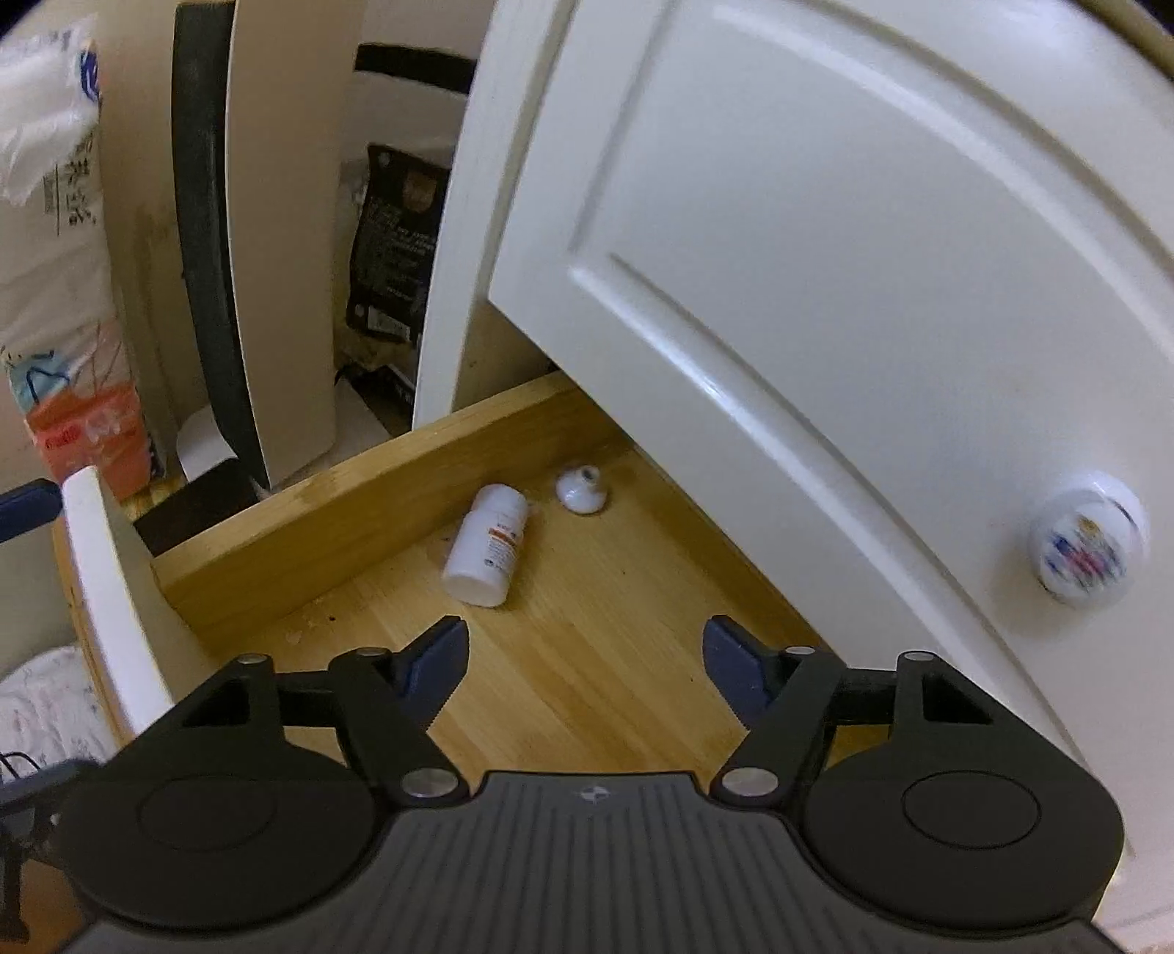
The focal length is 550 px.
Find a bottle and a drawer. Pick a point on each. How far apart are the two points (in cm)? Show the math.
Bottle: pixel (483, 558), depth: about 24.8 cm
Drawer: pixel (585, 674), depth: about 26.3 cm
Difference in the image plane: about 7.6 cm
Depth difference = 26.3 - 24.8 = 1.5 cm
Straight-line distance = sqrt(difference in the image plane^2 + depth difference^2) = sqrt(7.6^2 + 1.5^2) = 7.7 cm
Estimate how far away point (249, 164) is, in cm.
22.1
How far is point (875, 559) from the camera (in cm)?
14.0
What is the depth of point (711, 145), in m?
0.121
